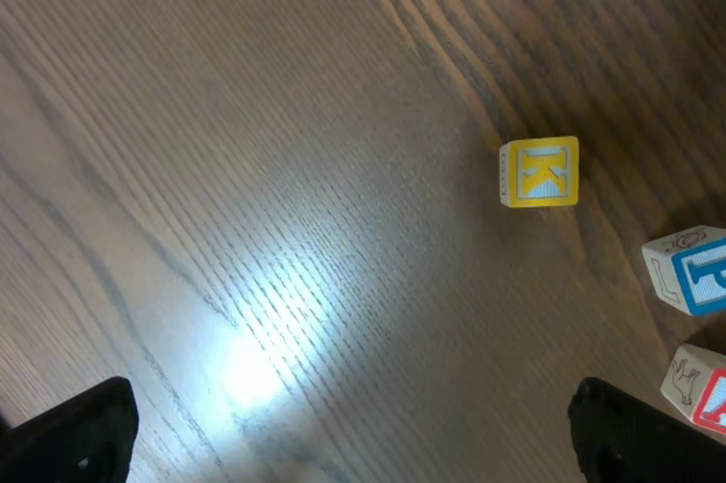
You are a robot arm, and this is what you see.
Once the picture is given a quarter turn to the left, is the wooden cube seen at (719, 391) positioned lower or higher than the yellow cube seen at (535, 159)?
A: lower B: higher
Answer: B
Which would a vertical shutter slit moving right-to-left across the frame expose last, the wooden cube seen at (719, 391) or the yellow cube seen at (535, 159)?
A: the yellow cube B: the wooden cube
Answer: A
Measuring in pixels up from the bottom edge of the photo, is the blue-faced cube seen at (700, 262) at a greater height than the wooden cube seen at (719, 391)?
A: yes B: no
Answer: A
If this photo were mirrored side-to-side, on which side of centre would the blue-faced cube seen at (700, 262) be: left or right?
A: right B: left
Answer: B
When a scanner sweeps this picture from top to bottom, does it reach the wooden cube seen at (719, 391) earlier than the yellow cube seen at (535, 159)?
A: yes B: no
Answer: B
